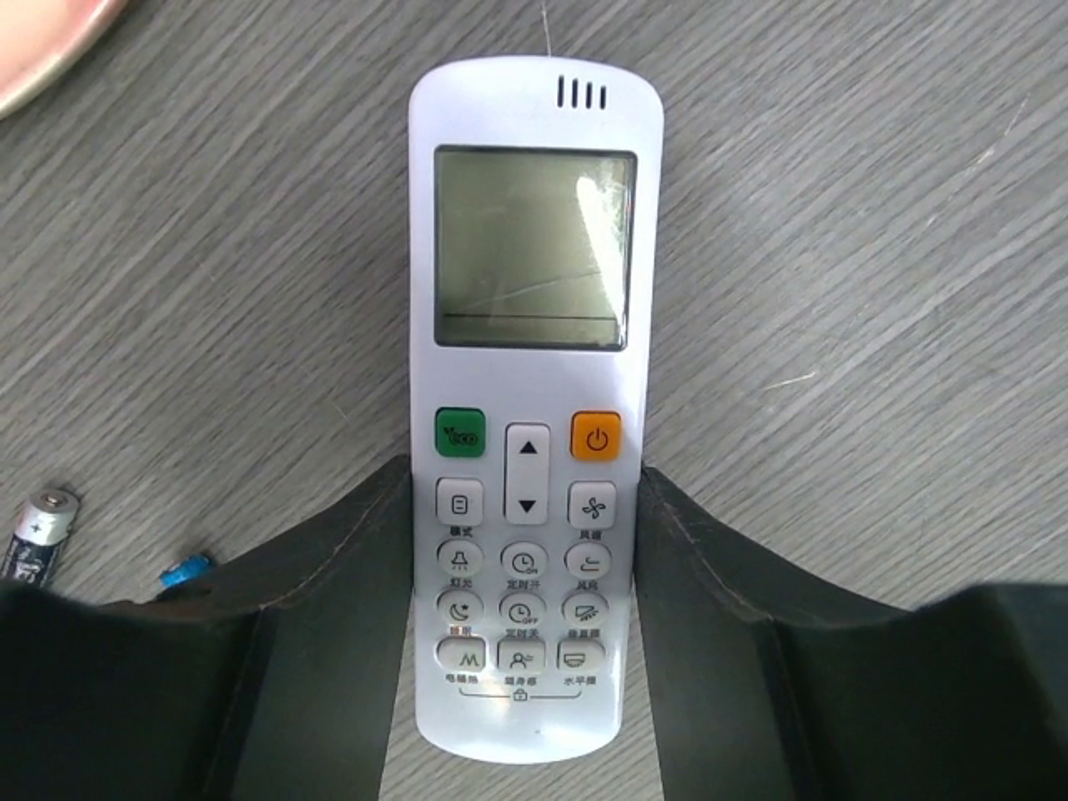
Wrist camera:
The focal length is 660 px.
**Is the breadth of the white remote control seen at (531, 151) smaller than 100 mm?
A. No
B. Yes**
B

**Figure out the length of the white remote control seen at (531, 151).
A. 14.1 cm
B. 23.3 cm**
A

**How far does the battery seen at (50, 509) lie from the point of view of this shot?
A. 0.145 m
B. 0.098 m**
A

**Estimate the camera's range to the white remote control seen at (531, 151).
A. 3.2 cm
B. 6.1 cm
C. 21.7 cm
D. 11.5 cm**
D

